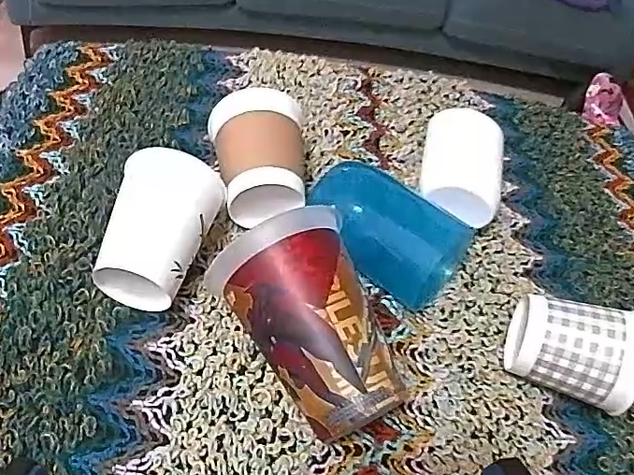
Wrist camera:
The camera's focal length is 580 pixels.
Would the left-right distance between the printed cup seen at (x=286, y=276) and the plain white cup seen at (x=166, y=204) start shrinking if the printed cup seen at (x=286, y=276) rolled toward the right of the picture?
no
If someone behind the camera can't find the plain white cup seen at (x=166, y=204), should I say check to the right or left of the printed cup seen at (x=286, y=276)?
left
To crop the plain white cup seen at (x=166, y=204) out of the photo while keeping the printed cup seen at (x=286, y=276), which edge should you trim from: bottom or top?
top
